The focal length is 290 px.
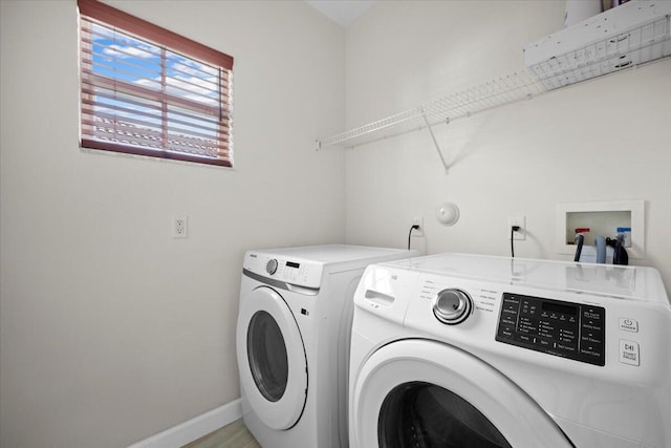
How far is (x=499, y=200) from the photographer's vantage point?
4.77 feet

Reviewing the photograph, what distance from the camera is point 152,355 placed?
144 cm

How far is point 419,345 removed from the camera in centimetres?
72

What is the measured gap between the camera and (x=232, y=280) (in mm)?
1693

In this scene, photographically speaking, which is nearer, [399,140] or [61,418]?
[61,418]

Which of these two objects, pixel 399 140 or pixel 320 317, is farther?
pixel 399 140

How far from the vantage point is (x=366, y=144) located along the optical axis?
7.01 feet

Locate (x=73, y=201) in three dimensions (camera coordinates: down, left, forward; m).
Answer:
(-0.09, 1.11, 1.24)

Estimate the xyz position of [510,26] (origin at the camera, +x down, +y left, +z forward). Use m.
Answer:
(-0.94, -0.83, 1.40)

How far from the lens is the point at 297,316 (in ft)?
3.88

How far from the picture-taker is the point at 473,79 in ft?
5.05

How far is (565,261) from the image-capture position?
1.17 meters

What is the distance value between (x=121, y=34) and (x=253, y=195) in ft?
3.17

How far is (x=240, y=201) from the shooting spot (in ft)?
5.67

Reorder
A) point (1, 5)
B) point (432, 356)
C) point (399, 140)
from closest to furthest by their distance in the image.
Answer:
1. point (432, 356)
2. point (1, 5)
3. point (399, 140)

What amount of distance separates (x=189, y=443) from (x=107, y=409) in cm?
45

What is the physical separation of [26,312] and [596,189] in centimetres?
232

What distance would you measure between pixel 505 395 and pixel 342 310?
678 mm

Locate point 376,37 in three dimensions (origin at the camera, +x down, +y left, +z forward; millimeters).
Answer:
(-1317, -292, 2064)

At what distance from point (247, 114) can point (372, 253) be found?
111 cm

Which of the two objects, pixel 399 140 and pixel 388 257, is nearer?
pixel 388 257

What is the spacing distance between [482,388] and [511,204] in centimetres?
107

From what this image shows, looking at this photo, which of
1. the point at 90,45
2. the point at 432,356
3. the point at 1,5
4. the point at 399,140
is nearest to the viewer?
the point at 432,356
